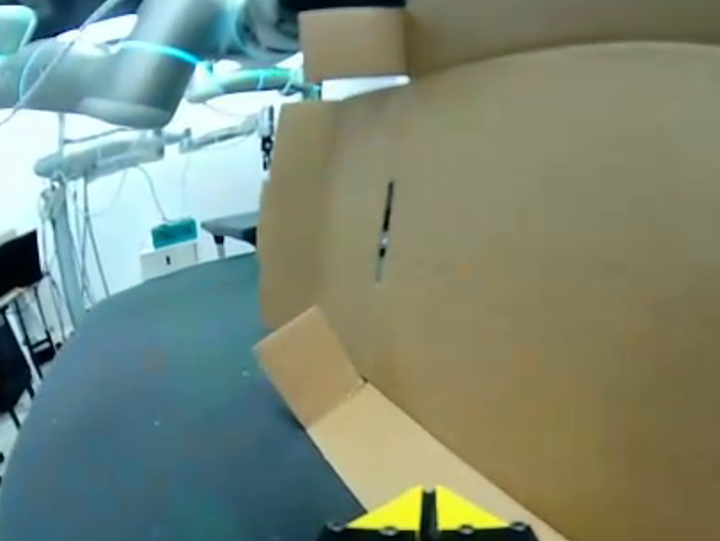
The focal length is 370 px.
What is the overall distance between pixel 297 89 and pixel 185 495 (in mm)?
1385

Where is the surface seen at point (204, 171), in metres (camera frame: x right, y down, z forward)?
(-1.159, -0.773, 2.535)

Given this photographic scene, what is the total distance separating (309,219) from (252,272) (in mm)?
313

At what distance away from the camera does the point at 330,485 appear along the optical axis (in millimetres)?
122

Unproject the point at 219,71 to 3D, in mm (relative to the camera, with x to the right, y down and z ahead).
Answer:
(-480, -667, 1037)

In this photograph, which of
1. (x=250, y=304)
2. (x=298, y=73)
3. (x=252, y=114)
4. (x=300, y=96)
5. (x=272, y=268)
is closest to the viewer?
(x=272, y=268)

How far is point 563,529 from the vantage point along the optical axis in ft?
0.268

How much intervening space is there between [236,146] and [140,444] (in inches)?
106.95

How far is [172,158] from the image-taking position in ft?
7.681

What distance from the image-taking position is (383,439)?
0.478 ft

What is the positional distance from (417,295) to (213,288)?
363mm

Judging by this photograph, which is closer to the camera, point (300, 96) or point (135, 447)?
point (135, 447)

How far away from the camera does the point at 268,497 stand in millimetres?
118

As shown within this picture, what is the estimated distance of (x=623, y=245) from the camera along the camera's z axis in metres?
0.072

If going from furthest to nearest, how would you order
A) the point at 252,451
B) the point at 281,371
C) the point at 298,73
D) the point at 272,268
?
1. the point at 298,73
2. the point at 272,268
3. the point at 281,371
4. the point at 252,451

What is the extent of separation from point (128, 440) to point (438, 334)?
16.7 cm

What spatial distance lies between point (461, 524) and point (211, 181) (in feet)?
9.400

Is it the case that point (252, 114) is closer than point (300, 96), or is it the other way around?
point (300, 96)

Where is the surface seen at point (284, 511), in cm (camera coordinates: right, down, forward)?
(-3.1, 8.3, 11.1)

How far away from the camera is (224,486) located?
124mm

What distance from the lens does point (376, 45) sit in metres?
0.146

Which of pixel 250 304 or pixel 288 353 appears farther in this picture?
pixel 250 304

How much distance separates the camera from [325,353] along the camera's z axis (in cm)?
18.2
